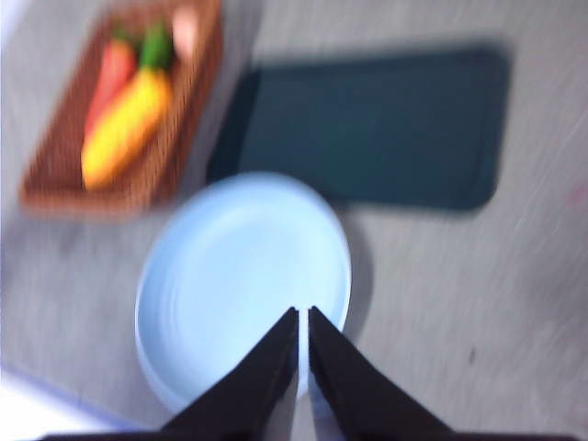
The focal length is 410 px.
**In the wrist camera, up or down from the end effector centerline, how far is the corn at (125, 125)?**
0.4 cm up

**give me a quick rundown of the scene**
A grey surface holds a round light blue plate, a dark rectangular tray or board, and a brown basket with red, yellow and green produce-like items in it. The black gripper fingers come in from the bottom, over the plate's edge. The image is blurry, and a whitish object is cut off at the lower left.

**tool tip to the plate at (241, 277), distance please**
About 25.1 cm

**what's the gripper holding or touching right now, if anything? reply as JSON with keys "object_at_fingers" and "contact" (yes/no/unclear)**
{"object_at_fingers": "plate", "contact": "unclear"}

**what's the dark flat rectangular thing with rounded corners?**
It looks like a dark tray or board lying flat on the grey surface.

